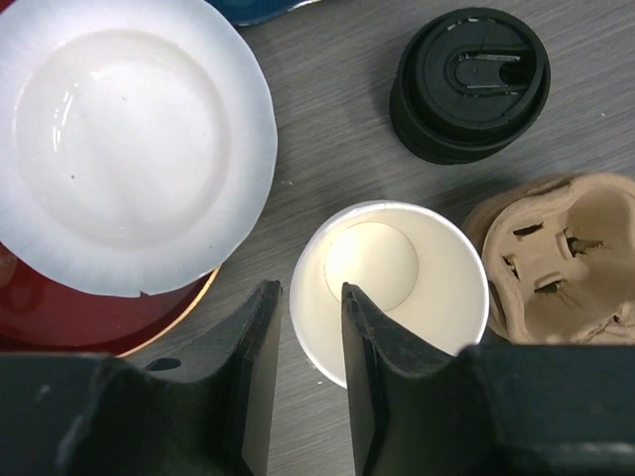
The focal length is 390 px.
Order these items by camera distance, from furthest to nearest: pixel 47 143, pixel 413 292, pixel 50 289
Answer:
pixel 50 289 > pixel 47 143 > pixel 413 292

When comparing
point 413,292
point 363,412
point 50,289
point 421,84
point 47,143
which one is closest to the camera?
point 363,412

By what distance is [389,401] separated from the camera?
2.53 inches

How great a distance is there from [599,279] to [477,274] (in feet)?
0.469

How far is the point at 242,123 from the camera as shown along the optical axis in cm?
25.6

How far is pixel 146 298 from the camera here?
306 mm

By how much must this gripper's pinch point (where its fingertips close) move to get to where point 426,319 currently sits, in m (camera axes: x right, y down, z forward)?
(0.065, 0.027, 0.073)

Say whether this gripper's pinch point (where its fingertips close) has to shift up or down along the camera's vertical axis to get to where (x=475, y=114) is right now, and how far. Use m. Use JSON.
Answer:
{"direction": "up", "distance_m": 0.090}

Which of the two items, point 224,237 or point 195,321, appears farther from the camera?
point 195,321

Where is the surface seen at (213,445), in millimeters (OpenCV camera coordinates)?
(-17, 34, 64)

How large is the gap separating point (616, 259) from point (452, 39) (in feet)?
0.557

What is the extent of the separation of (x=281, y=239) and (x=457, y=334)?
0.511ft

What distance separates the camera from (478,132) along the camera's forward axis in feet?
0.730

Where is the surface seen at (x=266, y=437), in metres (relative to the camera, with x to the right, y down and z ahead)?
(-0.016, 0.061, 0.119)

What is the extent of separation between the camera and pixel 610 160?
0.295 m

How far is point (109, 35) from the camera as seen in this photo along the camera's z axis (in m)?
0.257

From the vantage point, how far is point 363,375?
9.1 centimetres

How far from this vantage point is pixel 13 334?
31.0 cm

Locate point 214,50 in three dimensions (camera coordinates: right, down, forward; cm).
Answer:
(-6.7, -12.3, 24.9)

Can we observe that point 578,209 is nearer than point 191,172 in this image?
Yes

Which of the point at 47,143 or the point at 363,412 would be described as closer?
the point at 363,412

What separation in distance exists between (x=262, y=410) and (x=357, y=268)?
0.524 feet

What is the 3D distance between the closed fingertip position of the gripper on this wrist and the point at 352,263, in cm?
11.5

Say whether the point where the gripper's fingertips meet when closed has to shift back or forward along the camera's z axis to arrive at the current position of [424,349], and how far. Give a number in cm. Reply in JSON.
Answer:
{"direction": "back", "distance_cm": 6.7}

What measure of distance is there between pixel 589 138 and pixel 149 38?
1.068 feet

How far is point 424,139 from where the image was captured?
24.3cm

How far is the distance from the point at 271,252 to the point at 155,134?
121 millimetres
